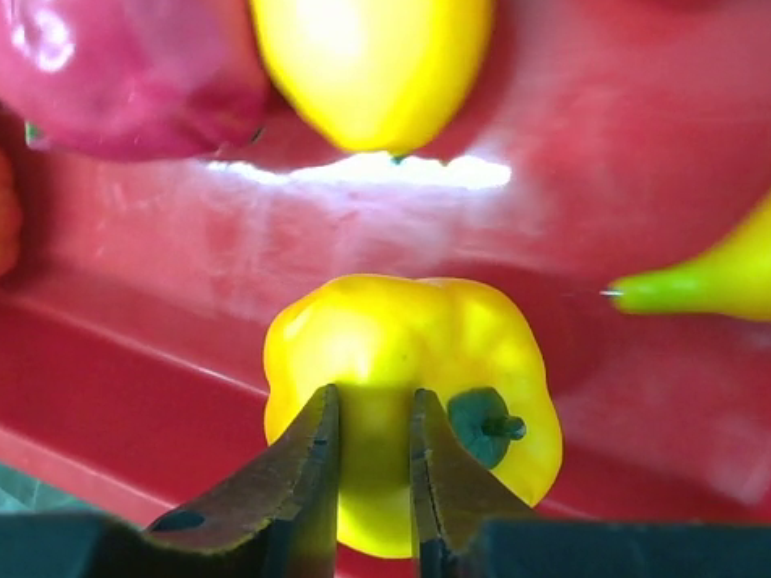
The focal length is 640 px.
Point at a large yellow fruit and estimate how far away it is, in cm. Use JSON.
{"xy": [374, 28], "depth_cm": 16.0}
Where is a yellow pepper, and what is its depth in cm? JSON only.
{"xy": [384, 337], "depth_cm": 14.5}
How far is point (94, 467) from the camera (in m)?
0.20
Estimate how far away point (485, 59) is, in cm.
20.8
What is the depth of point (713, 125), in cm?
19.3
